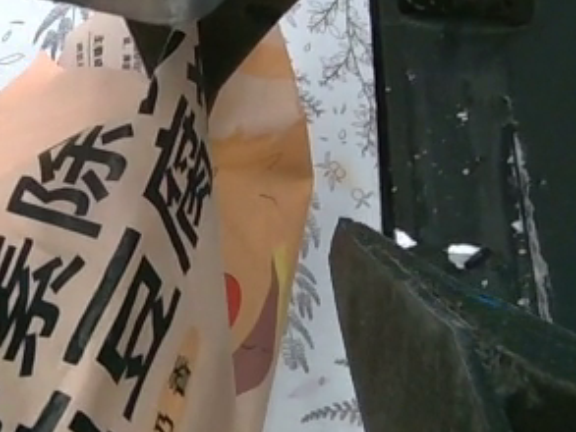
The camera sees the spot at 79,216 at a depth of 141 mm.
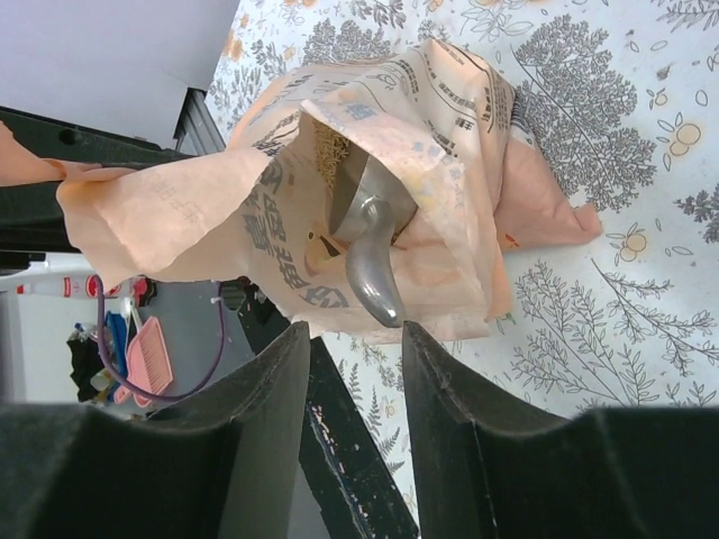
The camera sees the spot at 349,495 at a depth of 425 mm.
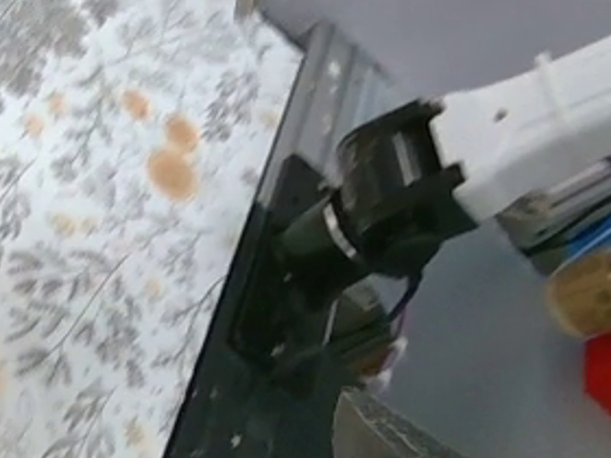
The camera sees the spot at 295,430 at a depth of 549 mm.
